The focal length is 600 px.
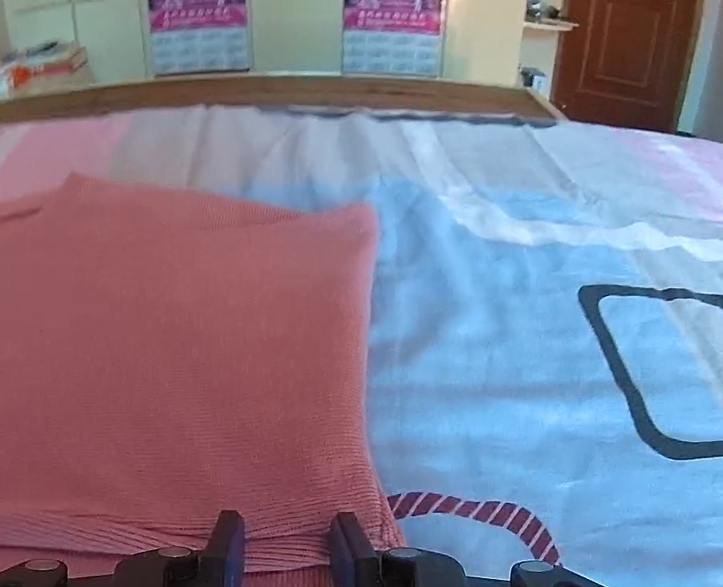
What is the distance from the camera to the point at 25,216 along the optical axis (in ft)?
1.07

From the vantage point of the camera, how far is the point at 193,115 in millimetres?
464

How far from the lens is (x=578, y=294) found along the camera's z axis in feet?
0.94

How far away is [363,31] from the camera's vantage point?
7.555ft

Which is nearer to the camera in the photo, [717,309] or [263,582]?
[263,582]

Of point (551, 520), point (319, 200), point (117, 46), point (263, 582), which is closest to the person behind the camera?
point (263, 582)

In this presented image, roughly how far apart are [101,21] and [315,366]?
2.47 m

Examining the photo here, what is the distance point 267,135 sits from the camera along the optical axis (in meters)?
0.42

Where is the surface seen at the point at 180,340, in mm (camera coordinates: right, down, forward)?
(-74, 18, 238)

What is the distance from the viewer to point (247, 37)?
226.2cm

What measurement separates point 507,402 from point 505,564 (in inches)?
2.76

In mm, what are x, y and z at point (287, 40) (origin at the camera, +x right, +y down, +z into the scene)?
(-272, -1040, 2293)

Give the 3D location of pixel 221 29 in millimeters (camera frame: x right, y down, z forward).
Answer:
(-528, -1089, 2232)

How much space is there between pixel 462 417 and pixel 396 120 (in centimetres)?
30.7

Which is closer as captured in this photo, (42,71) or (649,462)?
(649,462)

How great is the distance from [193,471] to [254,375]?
0.05 m

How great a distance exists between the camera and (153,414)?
0.20 m

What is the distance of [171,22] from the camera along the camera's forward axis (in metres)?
2.19

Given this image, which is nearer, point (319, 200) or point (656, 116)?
point (319, 200)

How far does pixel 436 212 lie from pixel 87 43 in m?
2.40

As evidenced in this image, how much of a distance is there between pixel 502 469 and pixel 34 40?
265.5 centimetres

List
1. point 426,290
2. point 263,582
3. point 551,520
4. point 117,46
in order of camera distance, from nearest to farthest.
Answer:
point 263,582, point 551,520, point 426,290, point 117,46

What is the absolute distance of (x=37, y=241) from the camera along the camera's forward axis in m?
0.30
